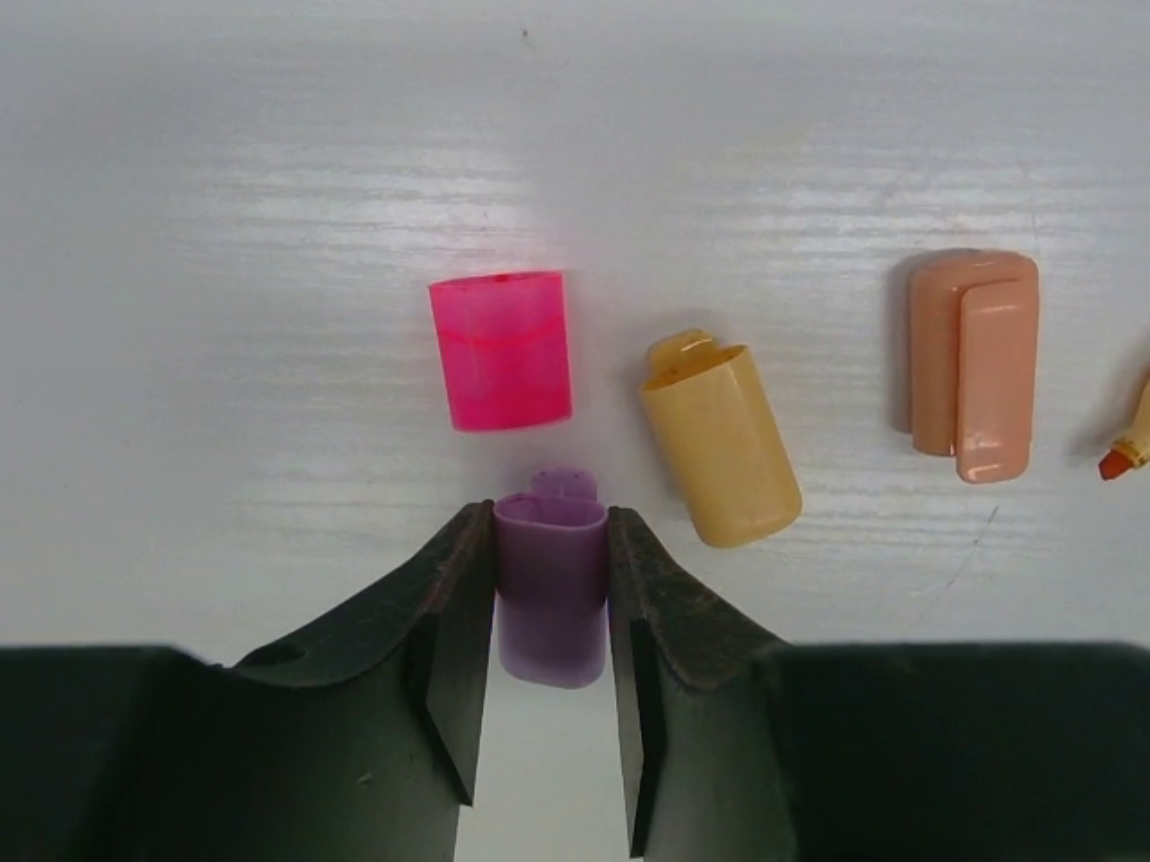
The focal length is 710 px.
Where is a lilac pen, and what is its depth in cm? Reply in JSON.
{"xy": [552, 525], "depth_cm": 13.4}
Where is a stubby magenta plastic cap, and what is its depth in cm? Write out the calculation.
Position in the image: (500, 324)
Opposite edges: (494, 274), (511, 428)
Apparent size = √((511 - 494)² + (428 - 274)²) = 155 px
Real size ≈ 3.1 cm
Distance from the camera = focal length · real size / apparent size = 710 · 3.1 / 155 = 14.2 cm
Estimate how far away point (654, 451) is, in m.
0.159
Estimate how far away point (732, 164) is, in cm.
14.0
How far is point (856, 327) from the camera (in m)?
0.150
